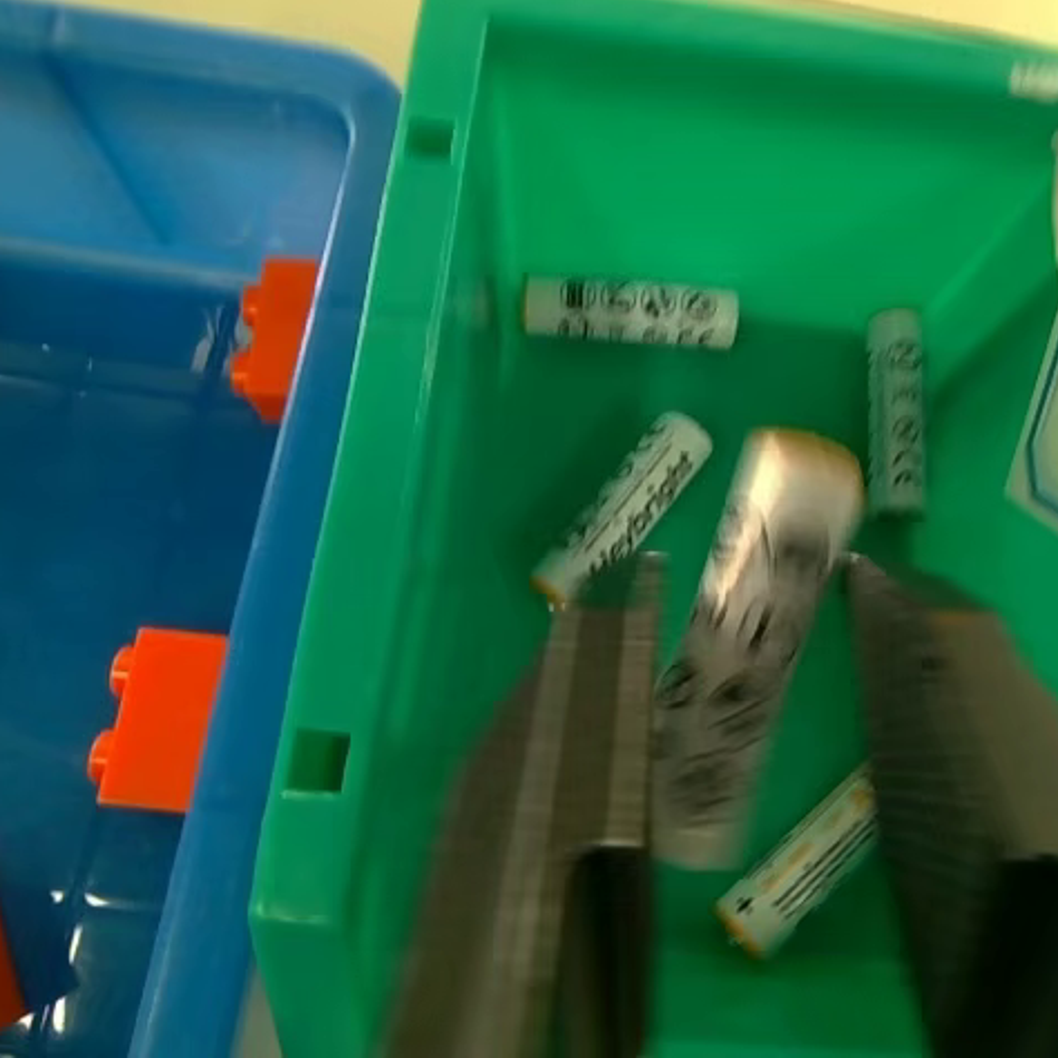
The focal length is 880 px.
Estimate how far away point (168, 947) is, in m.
0.10
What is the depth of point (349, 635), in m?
0.10
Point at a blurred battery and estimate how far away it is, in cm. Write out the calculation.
Position in the image: (753, 655)
Endpoints: (685, 629), (795, 668)
Size in pixels = √((795 - 685)² + (668 - 629)²) = 117 px
Actual size ≈ 1.4 cm
Depth = focal length × actual size / size in pixels = 880 × 1.4 / 117 = 10.5 cm
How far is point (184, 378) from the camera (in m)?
0.20
